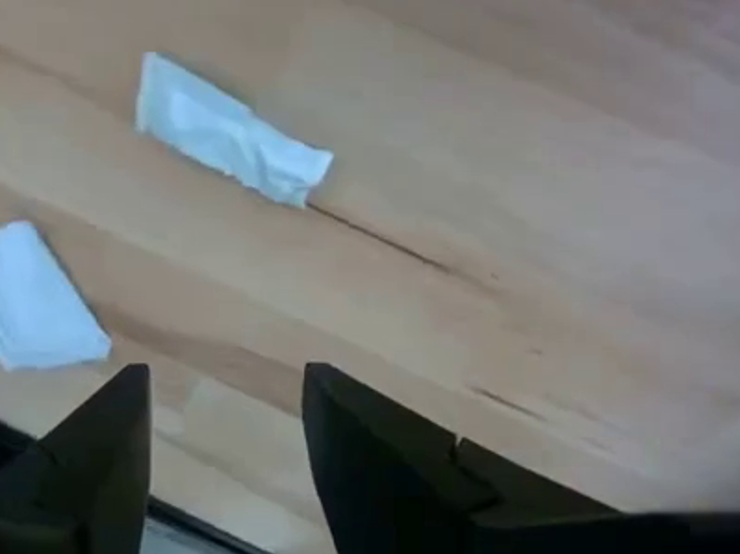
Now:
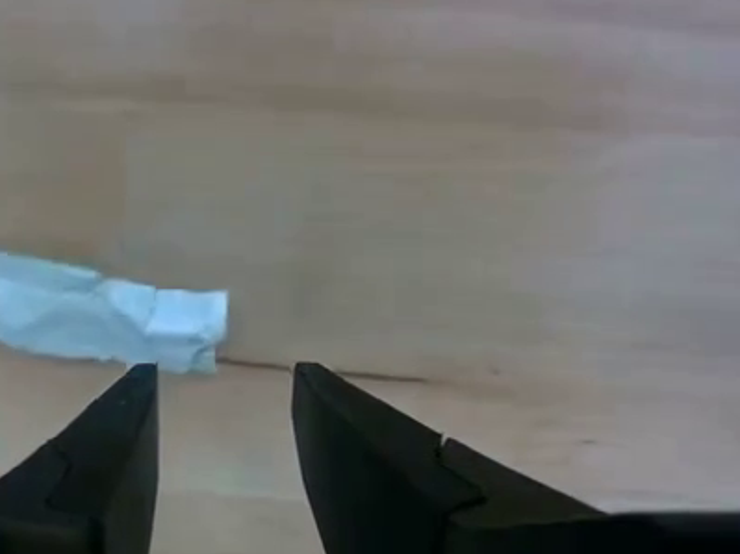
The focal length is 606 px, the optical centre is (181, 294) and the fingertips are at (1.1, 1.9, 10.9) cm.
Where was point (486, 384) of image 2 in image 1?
[485, 283]
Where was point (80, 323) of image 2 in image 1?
[224, 142]
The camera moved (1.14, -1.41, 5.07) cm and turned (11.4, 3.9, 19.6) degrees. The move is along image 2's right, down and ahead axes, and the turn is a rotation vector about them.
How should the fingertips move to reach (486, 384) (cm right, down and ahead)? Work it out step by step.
Match in image 1: (485, 283)
Lens distortion: small
Without the rotation = (485, 283) rotated by (-11.4, -3.9, -19.6) degrees = (435, 309)
Shift in y = 309 - 384 = -75 px
Pixels from centre = 309 - 294 = 15 px
Depth = (focal length * move down - pixels from centre * move ahead) / shift = (606 * (-1.41) - 15 * 5.07) / (-75) = (-854.46 - 76.05) / (-75) = -930.51 / (-75) = 12.4 cm
Right of the camera = (x - centre x) * depth / focal length = (486 - 181) * 12.4 / 606 = 6.2 cm
Down from the camera = (y - centre y) * depth / focal length = (384 - 294) * 12.4 / 606 = 1.8 cm
Offset = (right, down, depth) - fingertips = (6.2, 1.8, 12.4) - (1.1, 1.9, 10.9) = (5.1, -0.1, 1.5) cm
Between the fingers? no
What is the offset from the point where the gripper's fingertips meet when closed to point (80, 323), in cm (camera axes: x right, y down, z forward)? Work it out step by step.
Match in image 1: (224, 142)
Lens distortion: small
Without the rotation = (224, 142) rotated by (-11.4, -3.9, -19.6) degrees = (151, 265)
Shift in x = 151 - 80 = 71 px
Pixels from centre = 151 - 181 = -30 px
Depth = (focal length * move right - pixels from centre * move ahead) / shift = (606 * 1.14 - (-30) * 5.07) / 71 = (690.84 - (-152.1)) / 71 = 842.94 / 71 = 11.9 cm
Right of the camera = (x - centre x) * depth / focal length = (80 - 181) * 11.9 / 606 = -2.0 cm
Down from the camera = (y - centre y) * depth / focal length = (323 - 294) * 11.9 / 606 = 0.6 cm
Offset = (right, down, depth) - fingertips = (-2.0, 0.6, 11.9) - (1.1, 1.9, 10.9) = (-3.1, -1.3, 1.0) cm
Between the fingers? maybe
